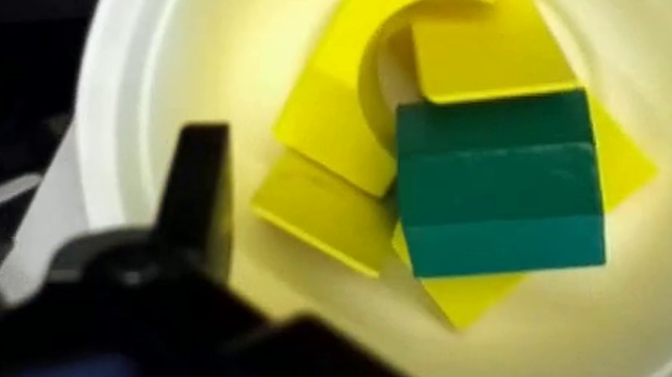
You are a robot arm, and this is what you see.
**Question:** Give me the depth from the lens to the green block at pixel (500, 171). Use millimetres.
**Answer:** It's 219 millimetres away.

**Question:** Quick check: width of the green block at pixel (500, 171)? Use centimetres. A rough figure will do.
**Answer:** 4 centimetres, roughly.

